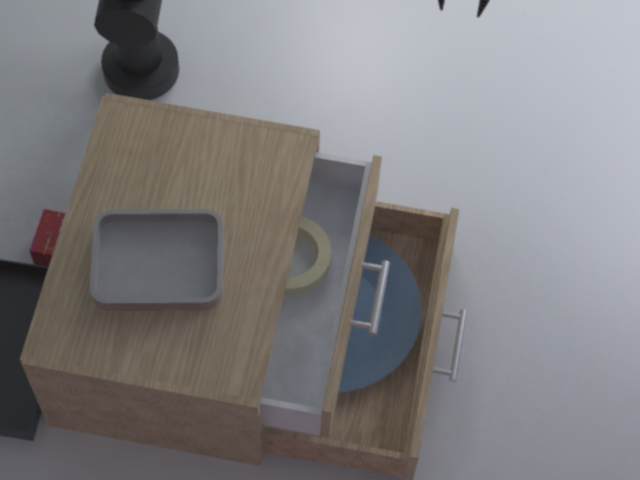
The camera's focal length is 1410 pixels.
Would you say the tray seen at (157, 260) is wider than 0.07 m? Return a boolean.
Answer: True
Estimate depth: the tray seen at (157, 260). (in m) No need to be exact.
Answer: 1.8 m
